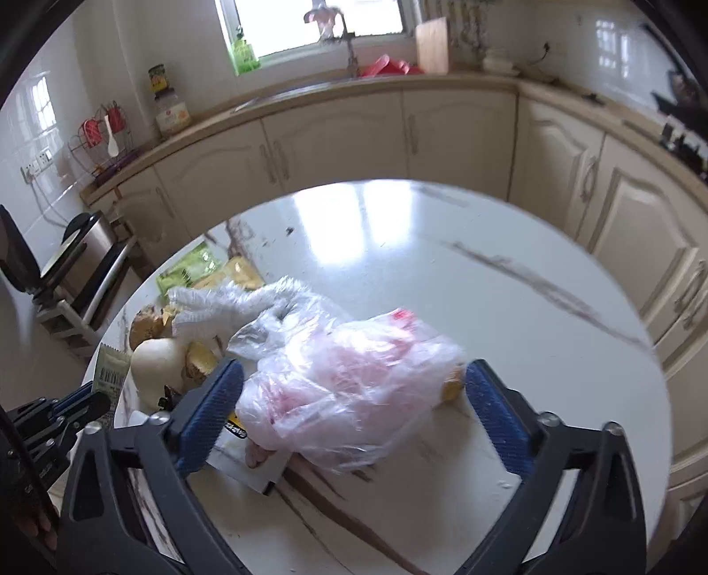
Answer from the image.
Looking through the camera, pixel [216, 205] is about 0.839 m away.
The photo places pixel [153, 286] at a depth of 0.266 m.
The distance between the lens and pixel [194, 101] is 0.931 m.
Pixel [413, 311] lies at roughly 0.187 m from the camera.
